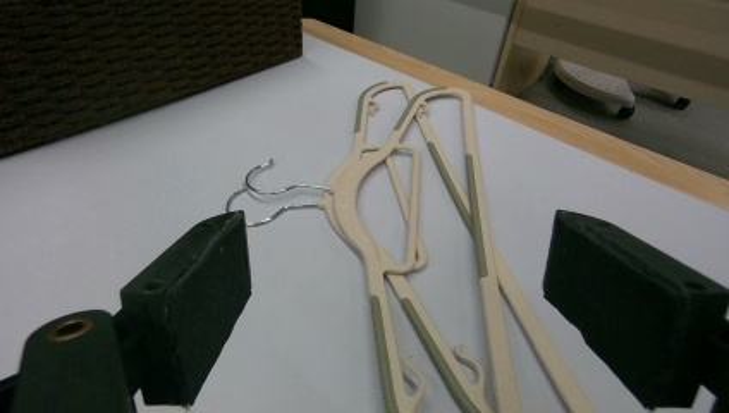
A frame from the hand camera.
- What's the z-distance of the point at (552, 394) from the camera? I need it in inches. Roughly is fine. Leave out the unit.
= 8
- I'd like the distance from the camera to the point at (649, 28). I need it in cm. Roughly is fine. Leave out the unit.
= 110
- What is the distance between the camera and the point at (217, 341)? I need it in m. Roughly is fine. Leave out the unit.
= 0.08
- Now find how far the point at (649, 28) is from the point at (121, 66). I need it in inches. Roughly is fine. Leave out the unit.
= 54
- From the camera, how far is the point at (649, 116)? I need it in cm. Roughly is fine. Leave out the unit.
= 165
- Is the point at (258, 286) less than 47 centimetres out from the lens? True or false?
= True.
